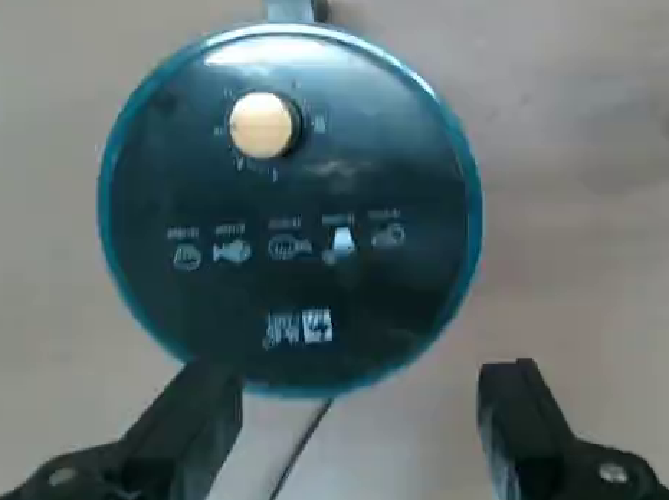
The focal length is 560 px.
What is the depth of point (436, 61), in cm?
53.6
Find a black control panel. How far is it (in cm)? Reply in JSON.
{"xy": [294, 236], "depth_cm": 30.0}
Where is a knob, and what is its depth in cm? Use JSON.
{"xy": [264, 124], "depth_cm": 27.0}
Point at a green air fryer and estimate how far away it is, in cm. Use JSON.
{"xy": [288, 209], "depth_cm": 29.7}
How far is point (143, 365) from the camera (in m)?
0.601
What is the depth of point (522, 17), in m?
0.527
